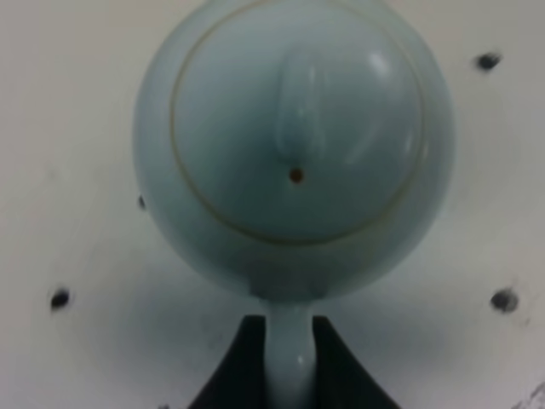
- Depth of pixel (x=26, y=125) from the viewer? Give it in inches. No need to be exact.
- 11in.
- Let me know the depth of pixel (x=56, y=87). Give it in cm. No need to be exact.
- 28cm.
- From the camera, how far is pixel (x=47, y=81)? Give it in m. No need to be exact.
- 0.28m.
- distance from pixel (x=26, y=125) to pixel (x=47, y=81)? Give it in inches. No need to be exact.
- 1in.
